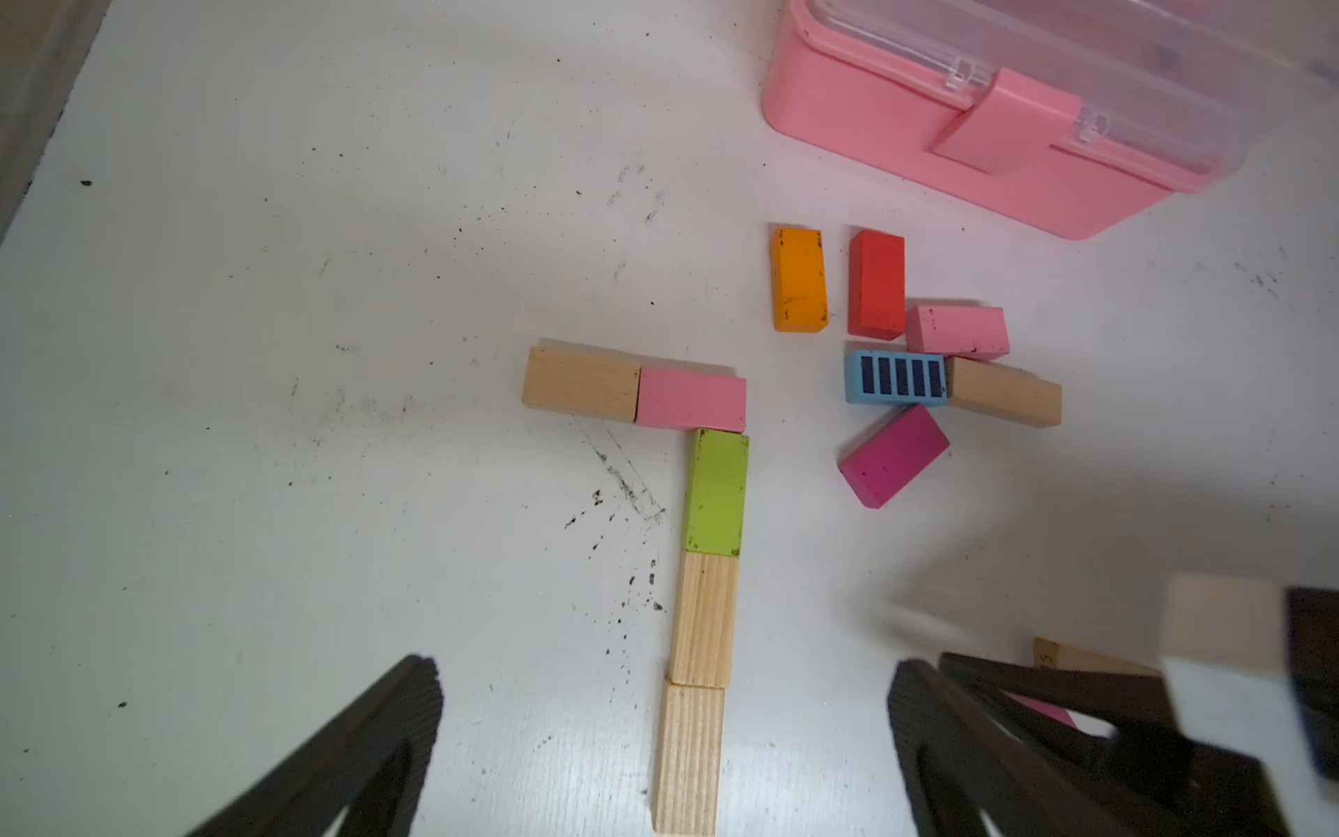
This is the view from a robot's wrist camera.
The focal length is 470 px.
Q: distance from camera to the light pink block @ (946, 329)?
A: The camera is separated from the light pink block @ (946, 329) by 28.3cm.
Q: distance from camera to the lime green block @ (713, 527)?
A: The camera is separated from the lime green block @ (713, 527) by 24.0cm.
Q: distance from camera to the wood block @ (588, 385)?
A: The camera is separated from the wood block @ (588, 385) by 24.5cm.
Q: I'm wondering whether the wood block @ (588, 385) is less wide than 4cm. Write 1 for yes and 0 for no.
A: 1
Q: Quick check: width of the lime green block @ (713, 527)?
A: The lime green block @ (713, 527) measures 3.0cm across.
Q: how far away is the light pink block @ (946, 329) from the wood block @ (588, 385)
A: The actual distance between the wood block @ (588, 385) and the light pink block @ (946, 329) is close to 21.7cm.
